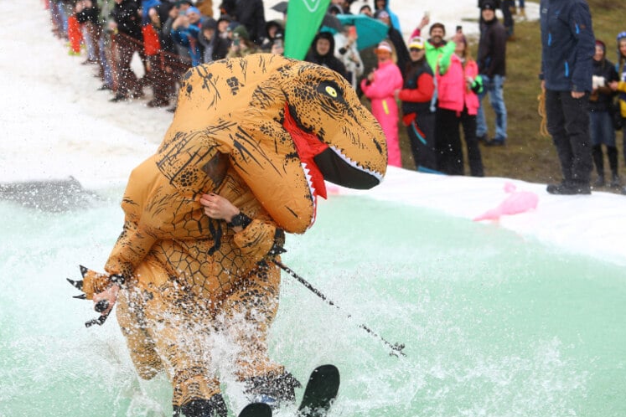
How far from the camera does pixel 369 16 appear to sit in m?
22.4

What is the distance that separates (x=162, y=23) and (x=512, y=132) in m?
4.51

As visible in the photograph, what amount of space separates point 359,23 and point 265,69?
13.1m

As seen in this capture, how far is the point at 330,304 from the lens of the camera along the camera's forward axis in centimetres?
976

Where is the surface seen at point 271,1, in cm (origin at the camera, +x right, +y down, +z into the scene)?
(-74, -365, 3286)

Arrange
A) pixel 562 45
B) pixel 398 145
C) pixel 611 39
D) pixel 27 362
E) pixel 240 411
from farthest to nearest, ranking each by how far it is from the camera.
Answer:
pixel 611 39
pixel 398 145
pixel 562 45
pixel 27 362
pixel 240 411

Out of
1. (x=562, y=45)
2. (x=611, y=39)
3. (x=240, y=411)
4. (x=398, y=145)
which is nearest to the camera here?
(x=240, y=411)

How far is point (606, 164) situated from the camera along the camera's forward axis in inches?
790

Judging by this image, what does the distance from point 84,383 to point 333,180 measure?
2050 mm

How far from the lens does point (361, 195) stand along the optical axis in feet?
53.1

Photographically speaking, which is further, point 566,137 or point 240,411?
point 566,137

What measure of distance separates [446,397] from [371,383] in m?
0.42

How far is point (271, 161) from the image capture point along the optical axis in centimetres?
788

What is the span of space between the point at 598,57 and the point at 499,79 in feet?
12.2

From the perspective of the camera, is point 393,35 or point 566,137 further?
point 393,35

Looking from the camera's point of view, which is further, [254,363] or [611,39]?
[611,39]

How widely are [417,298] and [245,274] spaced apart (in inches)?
129

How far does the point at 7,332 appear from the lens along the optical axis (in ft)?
36.1

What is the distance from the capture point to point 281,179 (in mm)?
7898

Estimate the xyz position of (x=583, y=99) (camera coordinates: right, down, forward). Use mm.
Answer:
(2077, -839, 14343)

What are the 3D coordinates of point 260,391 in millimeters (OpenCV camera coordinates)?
(-233, 807, 8212)

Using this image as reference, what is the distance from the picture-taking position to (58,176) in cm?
1738

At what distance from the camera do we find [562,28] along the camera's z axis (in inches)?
560
